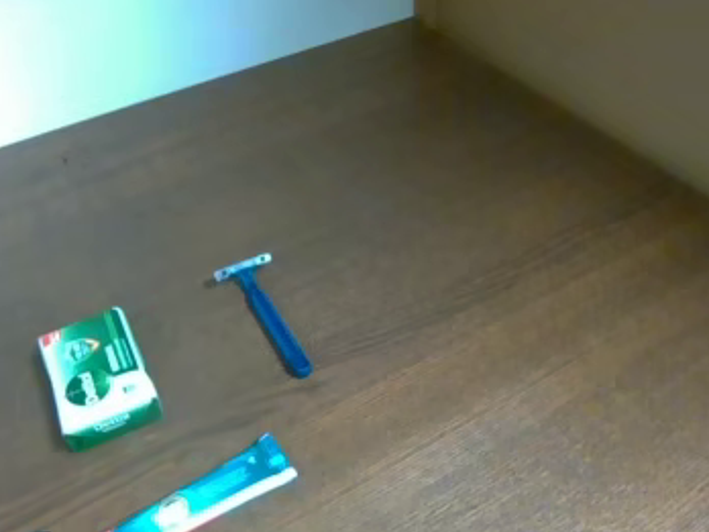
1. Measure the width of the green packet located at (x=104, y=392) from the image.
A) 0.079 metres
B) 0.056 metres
B
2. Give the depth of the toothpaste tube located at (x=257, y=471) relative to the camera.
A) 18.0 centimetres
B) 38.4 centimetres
B
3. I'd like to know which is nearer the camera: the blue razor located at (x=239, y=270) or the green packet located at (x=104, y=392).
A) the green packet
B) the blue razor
A
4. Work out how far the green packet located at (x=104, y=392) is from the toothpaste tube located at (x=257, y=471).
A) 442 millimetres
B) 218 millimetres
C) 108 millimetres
C
